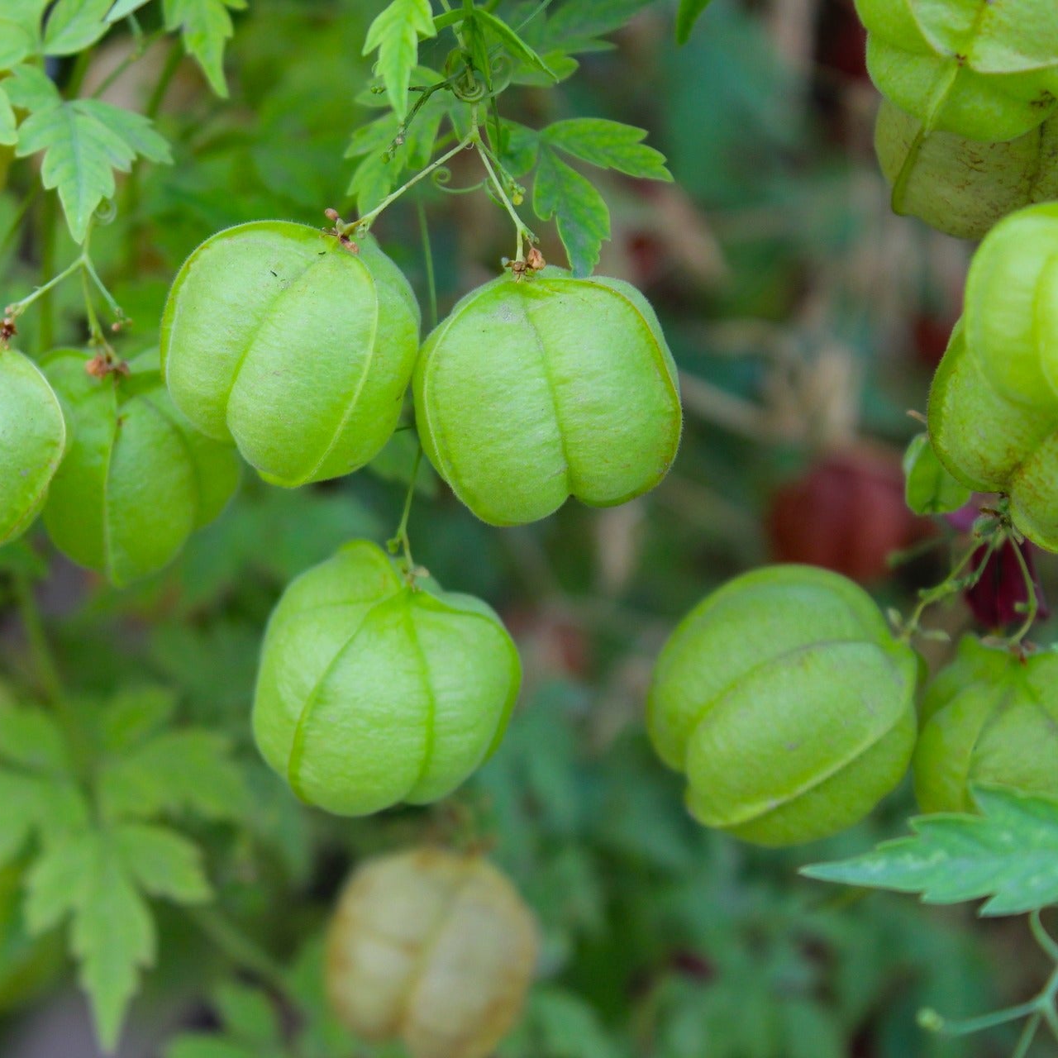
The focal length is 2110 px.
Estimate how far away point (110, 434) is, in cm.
23.2
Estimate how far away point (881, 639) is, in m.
0.238
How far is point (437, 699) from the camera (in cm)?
22.5
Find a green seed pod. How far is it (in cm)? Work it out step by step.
Pixel: (785, 706)
Endpoints: (763, 842), (807, 567)
Size in pixels = √((807 - 763)² + (842 - 567)²) = 278 px
Physical size ≈ 3.1 cm
Depth = focal length · physical size / size in pixels = 2110 · 3.1 / 278 = 23.5 cm
